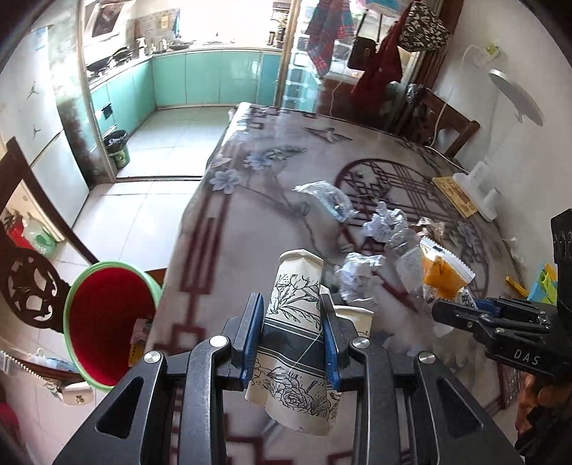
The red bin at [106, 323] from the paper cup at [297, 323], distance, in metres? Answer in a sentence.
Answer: The paper cup at [297, 323] lies at a distance from the red bin at [106, 323] of about 0.521 m.
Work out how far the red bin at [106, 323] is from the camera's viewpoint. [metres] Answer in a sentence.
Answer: The depth of the red bin at [106, 323] is 0.354 m.
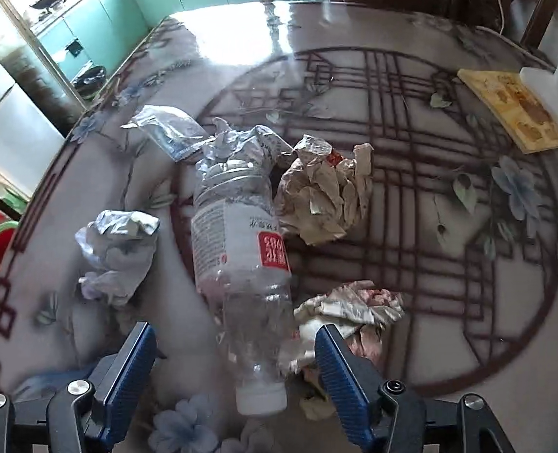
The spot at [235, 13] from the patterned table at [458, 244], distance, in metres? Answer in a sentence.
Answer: The patterned table at [458, 244] lies at a distance from the spot at [235, 13] of about 0.559 m.
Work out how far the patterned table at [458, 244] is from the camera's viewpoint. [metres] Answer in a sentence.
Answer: The depth of the patterned table at [458, 244] is 0.223 m.
